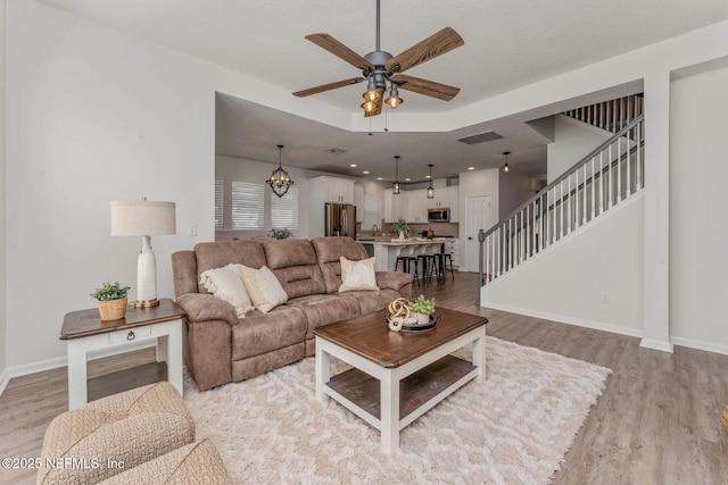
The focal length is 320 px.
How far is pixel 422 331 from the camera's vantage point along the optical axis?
2146 mm

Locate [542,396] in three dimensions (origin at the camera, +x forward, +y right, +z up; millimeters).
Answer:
(2217, 1243, -1080)

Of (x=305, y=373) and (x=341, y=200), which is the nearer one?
(x=305, y=373)

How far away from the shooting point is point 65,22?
270cm

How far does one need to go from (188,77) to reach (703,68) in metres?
5.12

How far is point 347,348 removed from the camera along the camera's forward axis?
1895 mm

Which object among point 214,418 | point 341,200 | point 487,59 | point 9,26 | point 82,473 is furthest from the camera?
point 341,200

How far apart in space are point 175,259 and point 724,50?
5208mm

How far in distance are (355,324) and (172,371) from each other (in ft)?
4.14

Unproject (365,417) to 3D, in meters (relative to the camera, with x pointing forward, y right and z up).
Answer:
(1.80, 0.01, -0.99)

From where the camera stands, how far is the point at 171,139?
127 inches

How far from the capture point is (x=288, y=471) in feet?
5.03

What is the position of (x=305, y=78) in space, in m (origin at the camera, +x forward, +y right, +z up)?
(3.83, -0.71, 1.97)

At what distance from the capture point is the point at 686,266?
128 inches

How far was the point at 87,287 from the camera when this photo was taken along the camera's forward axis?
2840mm

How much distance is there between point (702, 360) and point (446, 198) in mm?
6979

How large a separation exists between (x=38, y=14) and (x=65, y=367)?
295 cm

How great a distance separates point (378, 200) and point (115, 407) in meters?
9.05

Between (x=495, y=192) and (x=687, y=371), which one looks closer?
(x=687, y=371)

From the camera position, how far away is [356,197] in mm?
8953

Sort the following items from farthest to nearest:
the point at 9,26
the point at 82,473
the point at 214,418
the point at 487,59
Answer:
the point at 487,59, the point at 9,26, the point at 214,418, the point at 82,473

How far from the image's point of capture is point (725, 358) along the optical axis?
2.95 metres

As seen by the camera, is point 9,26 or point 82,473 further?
point 9,26
